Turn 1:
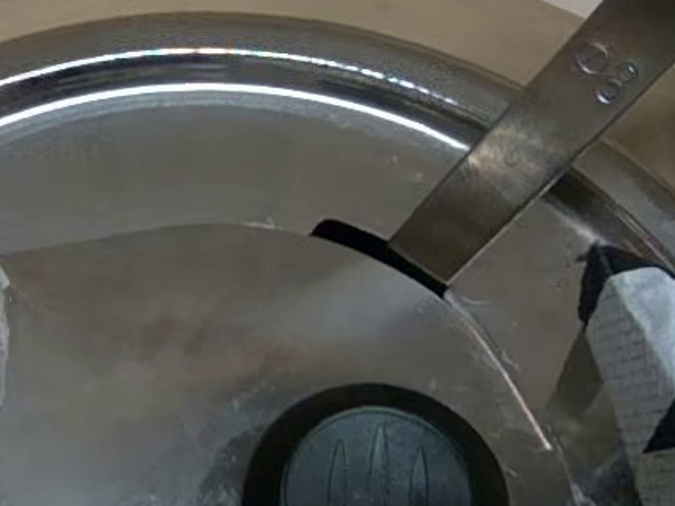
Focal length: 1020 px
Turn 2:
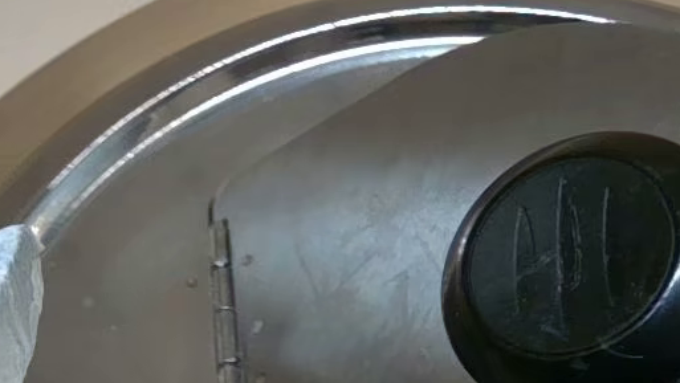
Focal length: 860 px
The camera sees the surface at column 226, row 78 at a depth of 218 mm.
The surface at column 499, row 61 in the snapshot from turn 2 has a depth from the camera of 153 mm.
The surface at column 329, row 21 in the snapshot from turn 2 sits 224 mm from the camera.
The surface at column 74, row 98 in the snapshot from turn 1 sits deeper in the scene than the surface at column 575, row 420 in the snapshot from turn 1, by 31 mm.
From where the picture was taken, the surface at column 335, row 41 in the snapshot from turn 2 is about 224 mm away.
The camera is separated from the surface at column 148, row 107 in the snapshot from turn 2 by 211 mm.
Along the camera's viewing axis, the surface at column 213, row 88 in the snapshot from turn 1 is 224 mm out.
